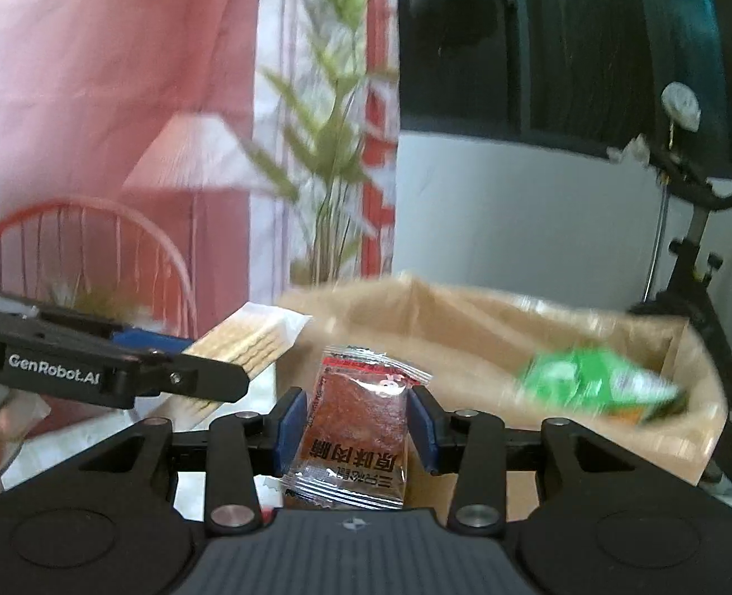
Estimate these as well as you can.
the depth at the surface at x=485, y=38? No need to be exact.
Around 131 centimeters.

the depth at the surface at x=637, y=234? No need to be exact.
Around 136 centimeters.

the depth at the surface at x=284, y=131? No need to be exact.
Around 69 centimeters.

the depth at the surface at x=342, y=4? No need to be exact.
Around 72 centimeters.

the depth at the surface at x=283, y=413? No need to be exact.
Around 11 centimeters.

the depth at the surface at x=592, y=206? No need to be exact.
Around 132 centimeters.

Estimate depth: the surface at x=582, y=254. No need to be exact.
Around 135 centimeters.

